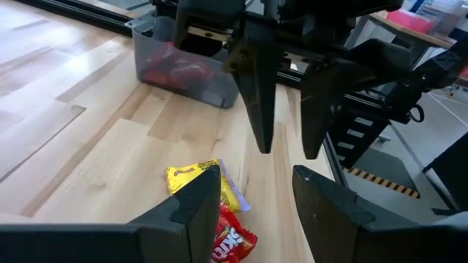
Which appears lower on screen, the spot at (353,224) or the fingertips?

the spot at (353,224)

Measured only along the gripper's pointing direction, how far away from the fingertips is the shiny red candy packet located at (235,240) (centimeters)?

6.7 cm

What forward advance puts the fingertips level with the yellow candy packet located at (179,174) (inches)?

5.2 in

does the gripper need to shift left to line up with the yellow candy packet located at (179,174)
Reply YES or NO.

YES

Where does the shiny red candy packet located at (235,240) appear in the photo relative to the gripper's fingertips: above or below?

below

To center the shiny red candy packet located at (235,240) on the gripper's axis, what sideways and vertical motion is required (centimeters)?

left: 1.1 cm, down: 10.4 cm

